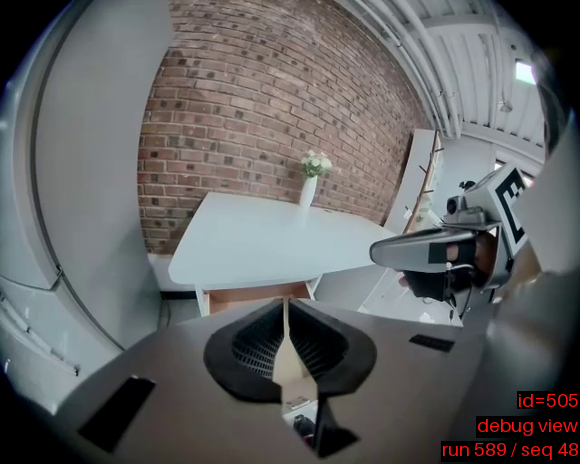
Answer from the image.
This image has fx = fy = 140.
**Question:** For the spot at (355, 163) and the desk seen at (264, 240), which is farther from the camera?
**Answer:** The spot at (355, 163).

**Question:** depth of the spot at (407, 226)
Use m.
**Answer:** 1.017 meters.

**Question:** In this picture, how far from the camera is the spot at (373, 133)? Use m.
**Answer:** 0.901 meters.

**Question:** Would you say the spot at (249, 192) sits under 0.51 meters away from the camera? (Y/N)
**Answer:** N.

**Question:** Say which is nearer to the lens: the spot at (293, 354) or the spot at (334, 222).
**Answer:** The spot at (293, 354).

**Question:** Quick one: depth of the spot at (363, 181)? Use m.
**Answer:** 1.081 meters.

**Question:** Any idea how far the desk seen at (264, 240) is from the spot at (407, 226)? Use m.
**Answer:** 1.321 meters.

